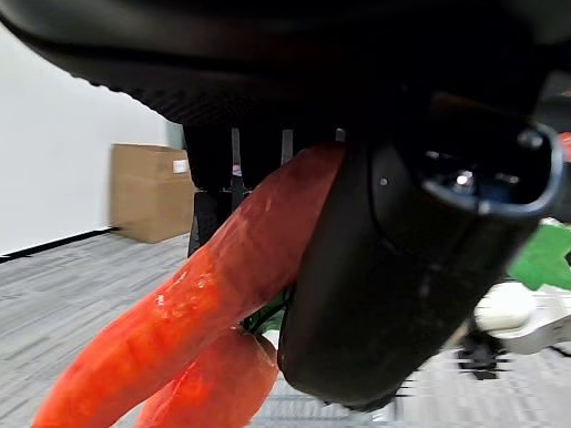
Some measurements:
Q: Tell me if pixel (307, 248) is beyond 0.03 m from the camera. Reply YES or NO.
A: YES
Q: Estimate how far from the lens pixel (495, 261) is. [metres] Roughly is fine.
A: 0.06
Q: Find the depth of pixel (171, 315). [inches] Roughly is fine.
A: 3
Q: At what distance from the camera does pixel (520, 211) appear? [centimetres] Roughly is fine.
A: 6
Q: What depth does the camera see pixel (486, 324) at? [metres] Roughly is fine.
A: 0.32
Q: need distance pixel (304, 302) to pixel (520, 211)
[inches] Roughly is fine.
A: 2
